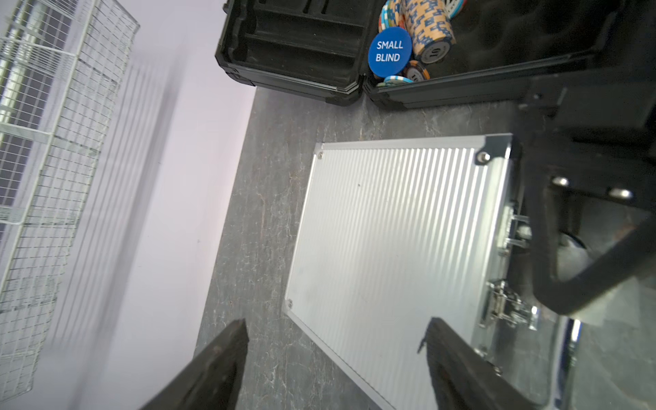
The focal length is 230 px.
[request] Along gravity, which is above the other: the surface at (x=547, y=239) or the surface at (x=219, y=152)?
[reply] the surface at (x=547, y=239)
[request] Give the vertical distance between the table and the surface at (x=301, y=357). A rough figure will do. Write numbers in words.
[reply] zero centimetres
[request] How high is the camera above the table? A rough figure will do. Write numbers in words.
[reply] twenty-six centimetres
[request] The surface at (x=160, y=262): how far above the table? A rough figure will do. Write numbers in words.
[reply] eleven centimetres
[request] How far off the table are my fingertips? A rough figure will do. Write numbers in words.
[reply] eighteen centimetres
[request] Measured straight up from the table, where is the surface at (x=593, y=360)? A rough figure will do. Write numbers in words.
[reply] zero centimetres
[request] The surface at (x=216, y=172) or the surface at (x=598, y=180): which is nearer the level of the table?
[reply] the surface at (x=216, y=172)
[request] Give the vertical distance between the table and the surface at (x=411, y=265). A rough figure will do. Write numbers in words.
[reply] six centimetres
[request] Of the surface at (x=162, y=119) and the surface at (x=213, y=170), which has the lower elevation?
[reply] the surface at (x=213, y=170)
